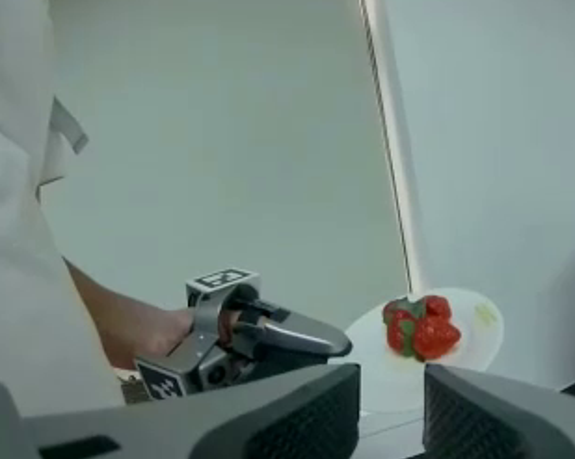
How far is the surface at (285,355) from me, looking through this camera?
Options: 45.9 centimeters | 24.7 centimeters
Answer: 24.7 centimeters
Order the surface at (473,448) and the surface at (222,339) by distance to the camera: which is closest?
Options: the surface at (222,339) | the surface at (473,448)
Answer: the surface at (473,448)
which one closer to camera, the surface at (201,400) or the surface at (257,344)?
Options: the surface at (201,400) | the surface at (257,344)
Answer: the surface at (201,400)
